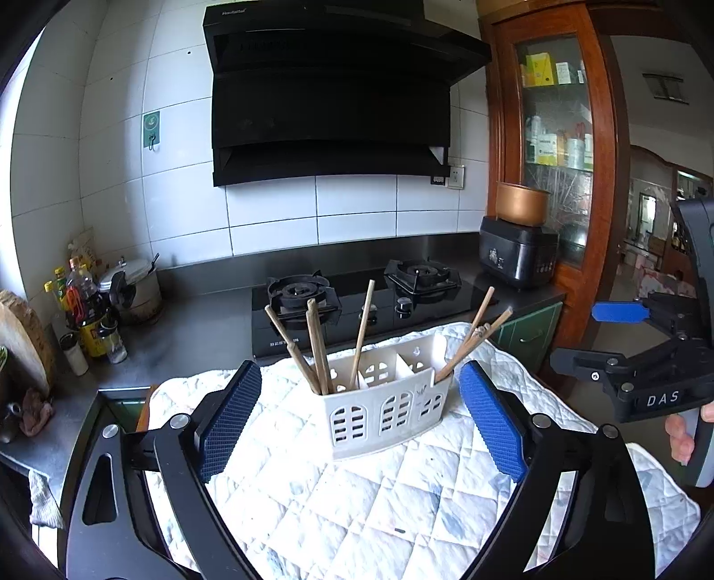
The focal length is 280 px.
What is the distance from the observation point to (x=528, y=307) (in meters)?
0.810

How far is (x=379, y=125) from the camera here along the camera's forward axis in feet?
2.846

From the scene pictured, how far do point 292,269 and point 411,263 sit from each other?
1.502 ft

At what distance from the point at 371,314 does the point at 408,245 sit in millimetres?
511

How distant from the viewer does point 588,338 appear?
2.961ft

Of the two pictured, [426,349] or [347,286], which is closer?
[426,349]

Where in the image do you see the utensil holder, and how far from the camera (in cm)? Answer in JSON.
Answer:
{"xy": [384, 411], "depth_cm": 31.8}

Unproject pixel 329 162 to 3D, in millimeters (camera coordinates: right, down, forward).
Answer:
(-107, -441, 885)

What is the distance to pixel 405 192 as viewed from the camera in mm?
1096

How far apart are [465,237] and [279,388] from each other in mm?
1115

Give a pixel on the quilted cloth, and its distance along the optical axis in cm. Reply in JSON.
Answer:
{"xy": [357, 513], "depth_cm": 25.8}

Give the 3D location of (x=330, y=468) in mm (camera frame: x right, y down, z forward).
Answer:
(-42, 253, 325)

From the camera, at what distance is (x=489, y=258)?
98.2cm

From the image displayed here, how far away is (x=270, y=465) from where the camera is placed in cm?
32.1

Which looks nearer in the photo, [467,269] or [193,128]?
[193,128]

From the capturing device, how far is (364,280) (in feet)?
3.360

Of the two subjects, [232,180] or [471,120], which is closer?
[232,180]

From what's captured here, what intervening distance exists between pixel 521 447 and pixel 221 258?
1.032 metres

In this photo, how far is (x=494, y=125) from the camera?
1.064 metres
